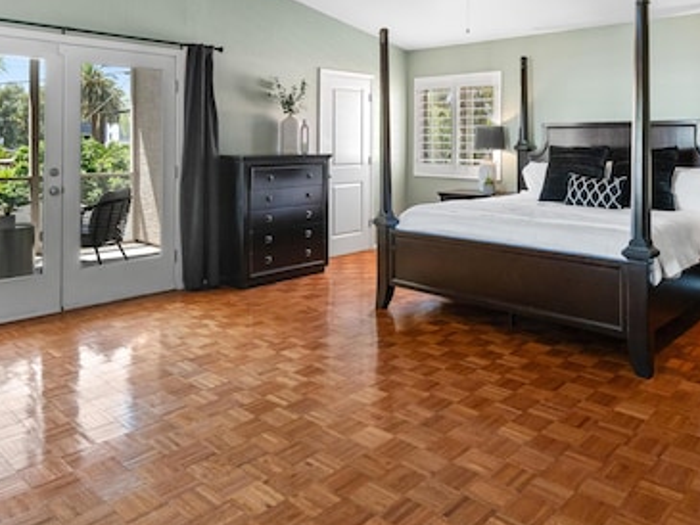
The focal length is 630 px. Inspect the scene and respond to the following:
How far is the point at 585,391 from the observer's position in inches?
128

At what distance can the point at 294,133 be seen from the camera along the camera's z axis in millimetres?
6024

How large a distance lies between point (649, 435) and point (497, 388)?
770 millimetres

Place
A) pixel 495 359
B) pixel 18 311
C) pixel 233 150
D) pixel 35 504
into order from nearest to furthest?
pixel 35 504
pixel 495 359
pixel 18 311
pixel 233 150

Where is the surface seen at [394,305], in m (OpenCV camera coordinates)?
(0.35, 0.33, 5.03)

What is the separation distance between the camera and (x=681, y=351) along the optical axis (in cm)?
387

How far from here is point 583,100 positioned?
19.5ft

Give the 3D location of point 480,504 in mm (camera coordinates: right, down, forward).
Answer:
(459, 840, 2286)

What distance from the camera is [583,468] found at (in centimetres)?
250

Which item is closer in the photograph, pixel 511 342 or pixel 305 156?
pixel 511 342

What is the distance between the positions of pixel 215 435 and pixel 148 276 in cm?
286

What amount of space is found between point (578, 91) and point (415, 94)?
2.09 meters

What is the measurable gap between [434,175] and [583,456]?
5.14m

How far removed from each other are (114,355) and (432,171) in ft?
15.0

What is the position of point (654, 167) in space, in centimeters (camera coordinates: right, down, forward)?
(243, -76, 490)

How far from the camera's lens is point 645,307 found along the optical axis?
134 inches

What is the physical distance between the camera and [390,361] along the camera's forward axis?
12.3ft

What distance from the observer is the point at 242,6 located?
5704mm

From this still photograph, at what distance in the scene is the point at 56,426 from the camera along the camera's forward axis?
2942 mm

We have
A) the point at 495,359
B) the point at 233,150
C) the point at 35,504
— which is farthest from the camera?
the point at 233,150

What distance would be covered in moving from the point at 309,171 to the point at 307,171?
26 millimetres

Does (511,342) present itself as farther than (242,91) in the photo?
No

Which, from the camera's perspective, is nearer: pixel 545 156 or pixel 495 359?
pixel 495 359
